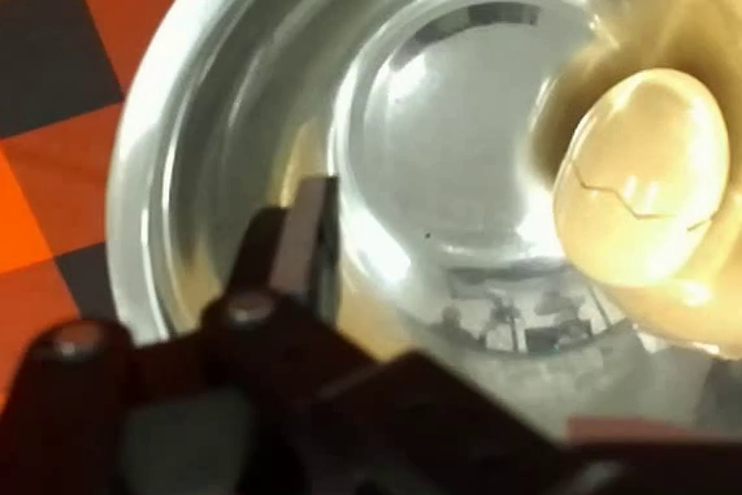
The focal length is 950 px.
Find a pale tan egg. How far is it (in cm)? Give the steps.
Position in the image: (639, 173)
Edge pixels: (588, 275), (697, 80)
Size in the image = √((697 - 588)² + (275 - 80)²) = 223 px
Physical size ≈ 6.5 cm
Distance from the camera = focal length × physical size / size in the image = 950 × 6.5 / 223 = 27.7 cm
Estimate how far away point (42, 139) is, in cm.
28.5
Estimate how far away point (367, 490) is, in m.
0.09
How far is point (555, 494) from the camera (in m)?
0.08
